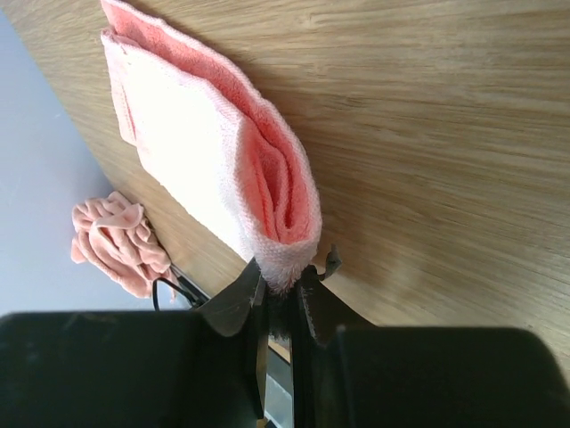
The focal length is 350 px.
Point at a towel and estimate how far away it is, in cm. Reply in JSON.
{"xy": [116, 240], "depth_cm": 56.6}
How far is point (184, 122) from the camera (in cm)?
19.4
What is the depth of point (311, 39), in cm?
12.7
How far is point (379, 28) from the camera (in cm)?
10.5
